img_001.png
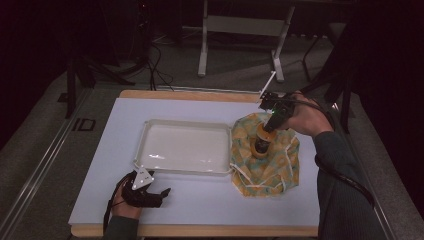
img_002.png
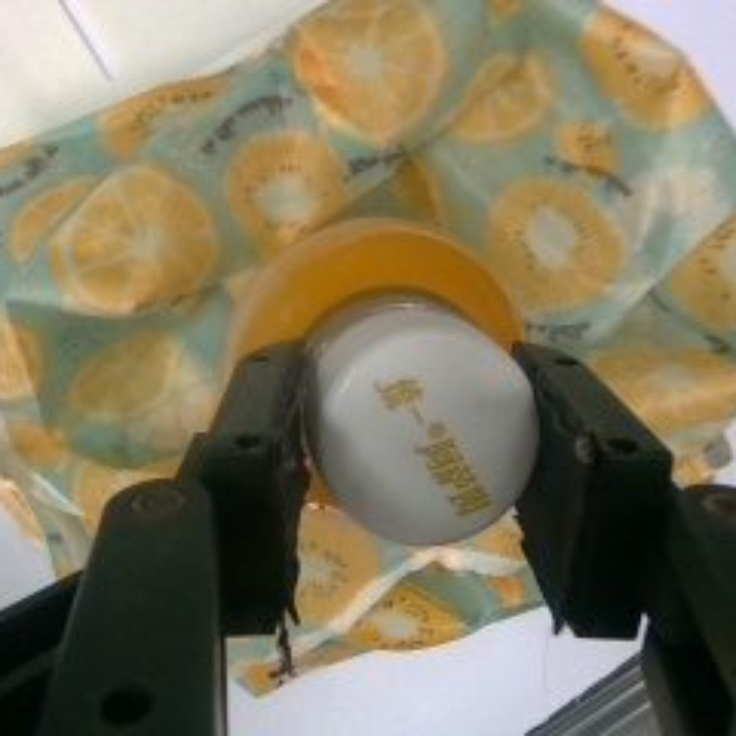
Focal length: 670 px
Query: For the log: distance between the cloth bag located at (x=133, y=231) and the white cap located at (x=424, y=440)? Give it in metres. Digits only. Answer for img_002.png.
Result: 0.13
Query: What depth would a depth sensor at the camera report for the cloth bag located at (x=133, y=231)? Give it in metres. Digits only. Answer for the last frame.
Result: 0.19
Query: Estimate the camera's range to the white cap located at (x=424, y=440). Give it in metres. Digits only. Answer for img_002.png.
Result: 0.09
